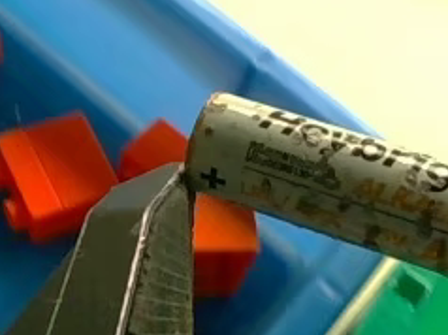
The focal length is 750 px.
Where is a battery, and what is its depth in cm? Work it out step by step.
Position in the image: (351, 185)
Edges: (358, 244), (390, 143)
Size in pixels = √((390 − 358)² + (244 − 143)²) = 106 px
Actual size ≈ 1.3 cm
Depth = focal length × actual size / size in pixels = 750 × 1.3 / 106 = 9.2 cm
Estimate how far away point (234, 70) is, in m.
0.21
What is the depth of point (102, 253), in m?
0.07
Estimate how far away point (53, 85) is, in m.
0.25
